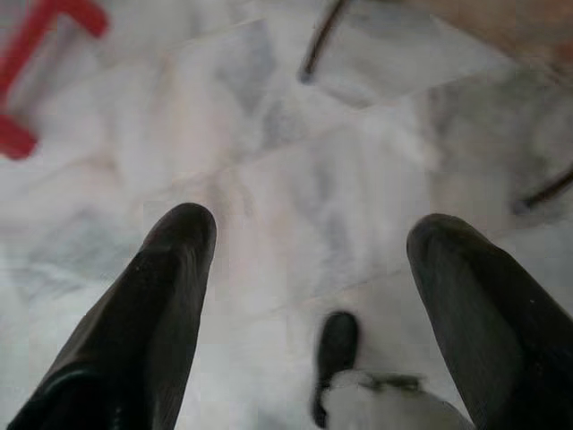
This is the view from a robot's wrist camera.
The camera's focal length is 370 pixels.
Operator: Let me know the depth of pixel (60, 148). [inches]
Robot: 29in
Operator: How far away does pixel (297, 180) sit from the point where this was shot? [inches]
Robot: 26in
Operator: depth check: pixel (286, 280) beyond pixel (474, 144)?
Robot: no
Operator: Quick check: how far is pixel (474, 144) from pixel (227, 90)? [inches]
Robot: 20in
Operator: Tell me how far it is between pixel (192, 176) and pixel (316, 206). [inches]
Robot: 9in
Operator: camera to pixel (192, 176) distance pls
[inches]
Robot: 26in
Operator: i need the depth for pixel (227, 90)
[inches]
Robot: 27in
